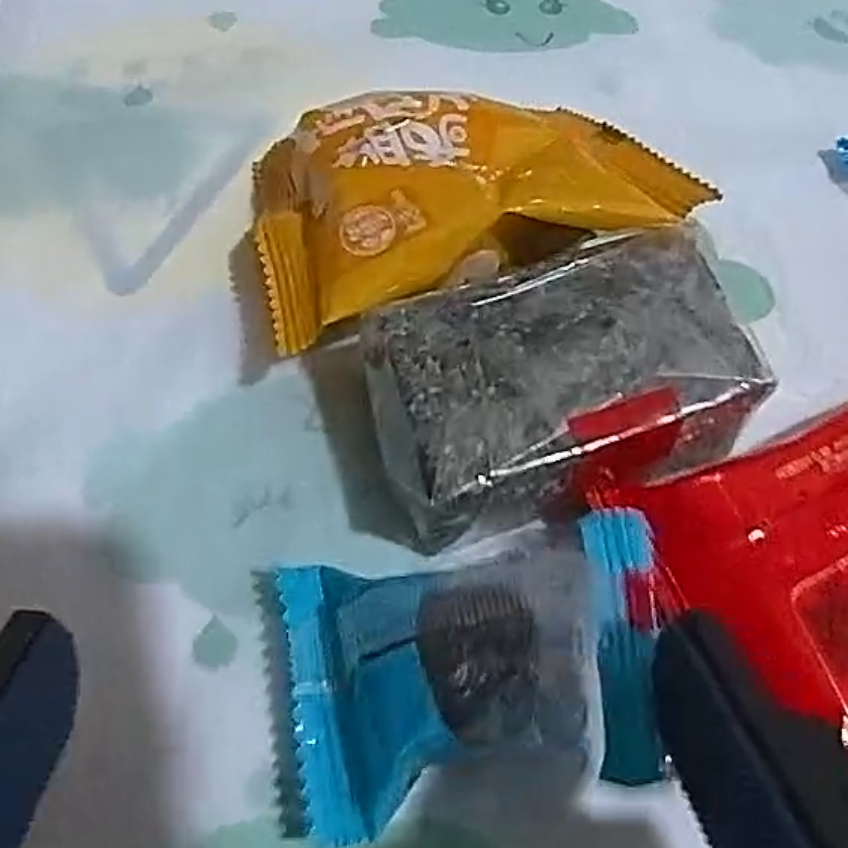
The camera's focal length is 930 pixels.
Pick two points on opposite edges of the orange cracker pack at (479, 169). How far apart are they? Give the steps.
Physical size ≈ 7.1 cm
Edge pixels: (256, 248), (607, 125)
Size in pixels = √((607 − 256)² + (248 − 125)²) = 372 px
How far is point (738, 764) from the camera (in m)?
0.083
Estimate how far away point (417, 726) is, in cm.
11.6
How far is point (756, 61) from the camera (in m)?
0.222
